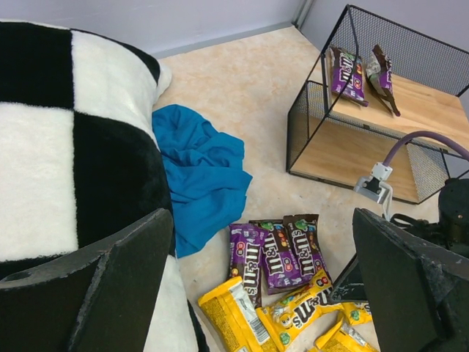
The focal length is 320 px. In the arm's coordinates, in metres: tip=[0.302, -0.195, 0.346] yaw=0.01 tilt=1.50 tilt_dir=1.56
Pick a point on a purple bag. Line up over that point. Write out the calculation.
Purple bag: at (246, 234)
Spot straight below the gripper: (194, 325)
Gap right in the picture: about 0.063 m
Gap up in the picture: about 0.134 m
Picture right, in the arm's axes = (cos(yaw), sin(yaw)) = (cos(0.01), sin(0.01)) = (1.000, 0.010)
Picture up, in the arm's axes = (-sin(yaw), cos(yaw)) = (-0.010, 1.000)
Move = gap right * picture right + gap up * picture up = 0.063 * (1.000, 0.010) + 0.134 * (-0.010, 1.000) = (0.062, 0.135) m
Goal = tip + move = (0.302, -0.195) + (0.062, 0.135) = (0.364, -0.060) m
Length of the move = sqrt(0.062^2 + 0.135^2) = 0.149 m
Lined up to begin with (within 0.02 m)? 0.149 >= 0.02, so no
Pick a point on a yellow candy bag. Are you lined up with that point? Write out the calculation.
Yellow candy bag: at (227, 307)
Spot straight below the gripper: (194, 325)
Gap right in the picture: about 0.043 m
Gap up in the picture: about 0.031 m
Picture right, in the arm's axes = (cos(yaw), sin(yaw)) = (cos(0.01), sin(0.01)) = (1.000, 0.010)
Picture up, in the arm's axes = (-sin(yaw), cos(yaw)) = (-0.010, 1.000)
Move = gap right * picture right + gap up * picture up = 0.043 * (1.000, 0.010) + 0.031 * (-0.010, 1.000) = (0.043, 0.031) m
Goal = tip + move = (0.302, -0.195) + (0.043, 0.031) = (0.345, -0.164) m
Length of the move = sqrt(0.043^2 + 0.031^2) = 0.053 m
Lined up (within 0.02 m)? 0.053 >= 0.02, so no
